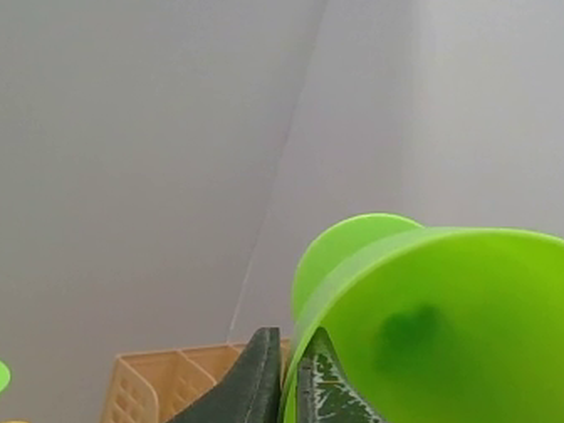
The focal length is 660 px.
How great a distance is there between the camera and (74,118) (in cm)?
76.7

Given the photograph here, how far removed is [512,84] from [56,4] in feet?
1.882

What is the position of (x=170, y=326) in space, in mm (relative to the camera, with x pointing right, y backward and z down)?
(-171, -1017, 178)

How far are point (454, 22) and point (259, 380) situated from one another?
0.895m

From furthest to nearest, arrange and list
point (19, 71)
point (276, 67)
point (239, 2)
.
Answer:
1. point (276, 67)
2. point (239, 2)
3. point (19, 71)

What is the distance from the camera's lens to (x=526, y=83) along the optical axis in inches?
33.81

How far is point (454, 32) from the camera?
91.6 centimetres

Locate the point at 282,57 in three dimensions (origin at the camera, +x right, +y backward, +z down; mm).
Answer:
(3, -1003, -233)

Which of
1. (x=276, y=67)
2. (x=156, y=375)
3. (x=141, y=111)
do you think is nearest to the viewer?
(x=156, y=375)

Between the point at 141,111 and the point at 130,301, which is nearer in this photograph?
the point at 141,111

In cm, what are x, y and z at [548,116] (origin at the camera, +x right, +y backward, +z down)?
(35.2, -84.2, -12.5)

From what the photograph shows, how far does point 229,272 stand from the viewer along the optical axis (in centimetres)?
108.3

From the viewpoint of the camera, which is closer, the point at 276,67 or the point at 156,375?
the point at 156,375

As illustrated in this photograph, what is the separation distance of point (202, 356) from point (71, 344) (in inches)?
7.83

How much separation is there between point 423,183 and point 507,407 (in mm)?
786

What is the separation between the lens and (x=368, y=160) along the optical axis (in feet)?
3.249

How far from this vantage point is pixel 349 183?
1.007 meters

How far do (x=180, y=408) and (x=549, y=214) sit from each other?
20.78 inches

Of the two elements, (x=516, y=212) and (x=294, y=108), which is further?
(x=294, y=108)

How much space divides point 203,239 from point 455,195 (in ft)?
1.253

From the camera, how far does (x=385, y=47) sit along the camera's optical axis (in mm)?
976

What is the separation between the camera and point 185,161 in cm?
92.4

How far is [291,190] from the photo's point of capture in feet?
3.505
